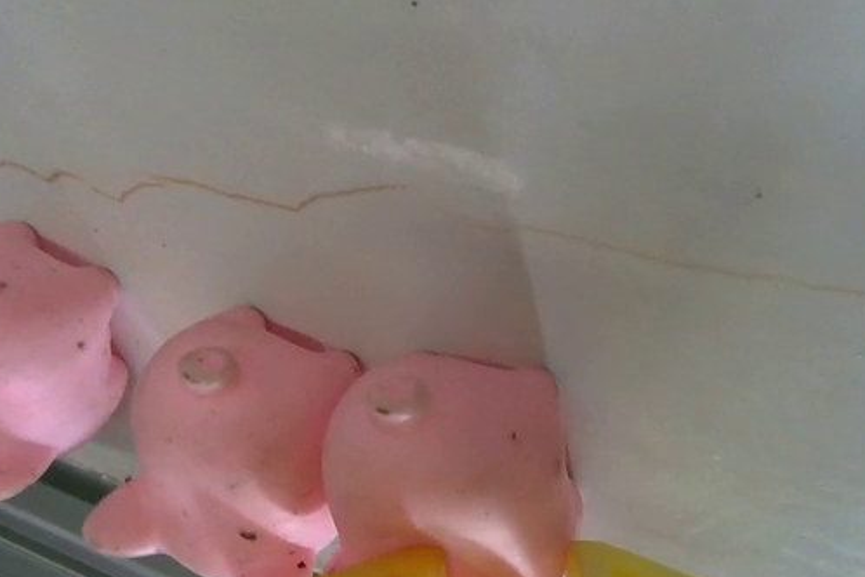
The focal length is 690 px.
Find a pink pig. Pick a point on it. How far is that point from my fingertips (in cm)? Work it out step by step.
Where the fingertips would meet: at (506, 576), depth ~ 9.4 cm
Pink pig: at (35, 379), depth ~ 10.0 cm
Ahead = object depth - fingertip depth = 10.0 - 9.4 = 0.6 cm
Right of the fingertips ~ -7.0 cm
Down from the fingertips ~ -2.7 cm
Straight-line distance = sqrt(ahead**2 + right**2 + down**2) = sqrt(0.6**2 + (-7.0)**2 + (-2.7)**2) = 7.5 cm
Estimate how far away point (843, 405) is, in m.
0.08
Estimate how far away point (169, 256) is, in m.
0.10
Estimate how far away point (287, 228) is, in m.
0.09
